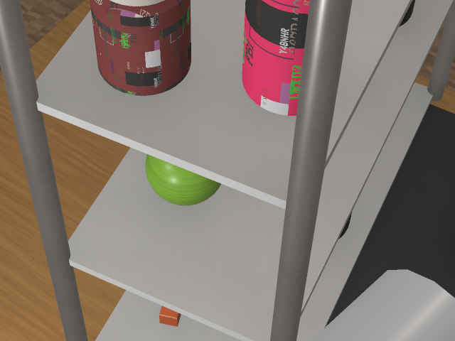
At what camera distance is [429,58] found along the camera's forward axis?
2234mm

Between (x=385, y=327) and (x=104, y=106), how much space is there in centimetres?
23.9

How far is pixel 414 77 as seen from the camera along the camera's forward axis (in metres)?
1.00

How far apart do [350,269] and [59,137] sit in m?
0.38

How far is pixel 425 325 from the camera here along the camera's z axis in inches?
24.40

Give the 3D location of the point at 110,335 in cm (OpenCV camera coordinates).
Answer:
(-12.0, 17.0, 105.9)

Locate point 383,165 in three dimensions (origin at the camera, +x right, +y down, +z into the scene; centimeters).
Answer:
(18.1, -0.6, 119.3)

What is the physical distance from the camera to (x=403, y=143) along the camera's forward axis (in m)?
1.21

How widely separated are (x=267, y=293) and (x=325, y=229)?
3.19 inches

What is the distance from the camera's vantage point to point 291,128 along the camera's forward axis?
0.69 meters

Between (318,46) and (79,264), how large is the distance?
1.356ft

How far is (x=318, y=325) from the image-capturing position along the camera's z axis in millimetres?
1071

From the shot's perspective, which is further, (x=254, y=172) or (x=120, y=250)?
(x=120, y=250)

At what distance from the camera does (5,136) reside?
3.999 ft

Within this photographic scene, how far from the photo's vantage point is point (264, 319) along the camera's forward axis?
0.84 metres

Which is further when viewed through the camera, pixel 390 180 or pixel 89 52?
pixel 390 180

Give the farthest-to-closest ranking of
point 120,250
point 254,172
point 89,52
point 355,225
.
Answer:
point 355,225 → point 120,250 → point 89,52 → point 254,172

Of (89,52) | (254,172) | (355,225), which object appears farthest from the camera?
(355,225)

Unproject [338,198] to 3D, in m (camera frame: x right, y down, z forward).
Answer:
(0.098, 0.025, 0.911)

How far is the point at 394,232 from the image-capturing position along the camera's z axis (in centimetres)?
114.9

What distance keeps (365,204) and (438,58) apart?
199mm

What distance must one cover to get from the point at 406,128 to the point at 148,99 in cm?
58.6
